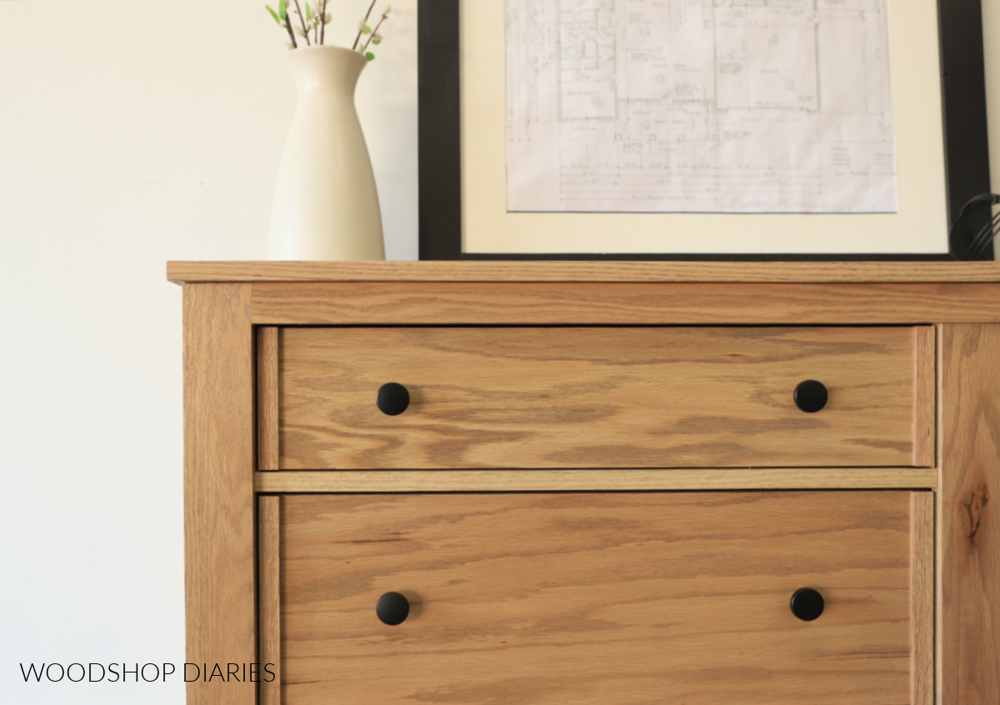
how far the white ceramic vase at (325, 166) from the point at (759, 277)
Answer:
About 44.3 centimeters.
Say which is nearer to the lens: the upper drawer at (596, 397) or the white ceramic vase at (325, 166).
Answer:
The upper drawer.
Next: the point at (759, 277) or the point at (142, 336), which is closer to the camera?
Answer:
The point at (759, 277).
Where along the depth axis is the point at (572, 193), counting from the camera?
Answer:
About 94.9 centimeters.
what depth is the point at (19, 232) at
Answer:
About 101.2 centimeters.
